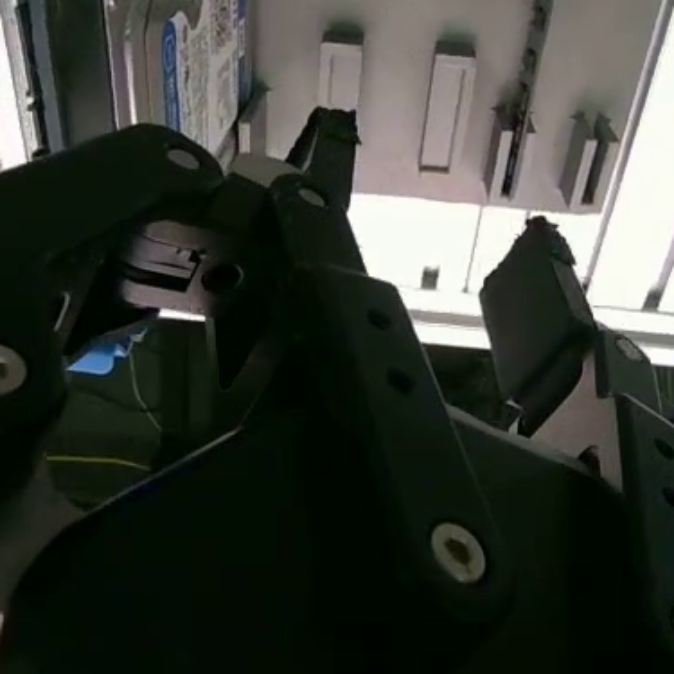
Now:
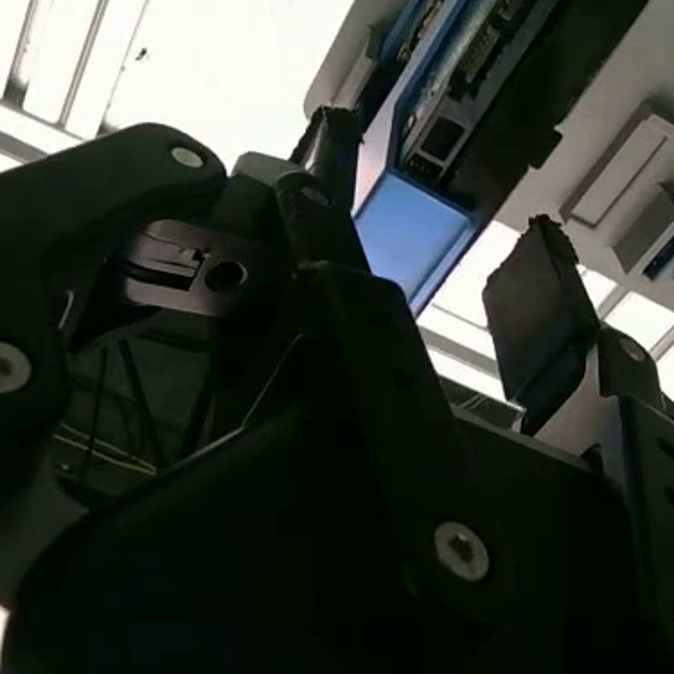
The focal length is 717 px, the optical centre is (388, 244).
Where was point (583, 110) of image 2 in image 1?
[387, 69]
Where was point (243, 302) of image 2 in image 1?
on the gripper
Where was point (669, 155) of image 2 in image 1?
[487, 82]
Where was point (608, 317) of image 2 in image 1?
hidden
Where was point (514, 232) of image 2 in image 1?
[397, 197]
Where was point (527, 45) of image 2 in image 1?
[58, 108]
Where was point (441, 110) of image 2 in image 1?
hidden
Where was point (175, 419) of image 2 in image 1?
hidden
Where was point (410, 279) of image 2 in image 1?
hidden
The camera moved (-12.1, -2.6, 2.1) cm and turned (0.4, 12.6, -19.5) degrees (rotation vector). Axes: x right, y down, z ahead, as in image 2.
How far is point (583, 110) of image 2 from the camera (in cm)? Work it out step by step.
In image 1: (387, 69)
Lens distortion: small
With the camera's turn undone = (387, 69) rotated by (-0.4, -12.6, 19.5) degrees = (289, 55)
Parallax in x = 289 − 583 = -294 px
Pixels from centre = 289 − 388 = -99 px
Depth = (focal length × move right − pixels from centre × move ahead) / parallax = (717 × (-12.1) − (-99) × 2.1) / (-294) = (-8675.7 − (-207.9)) / (-294) = -8467.8 / (-294) = 28.8 cm
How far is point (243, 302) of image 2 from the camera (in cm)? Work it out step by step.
In image 1: it moves with the camera, so can't triangulate
Depth by eye ≈ 10.5 cm
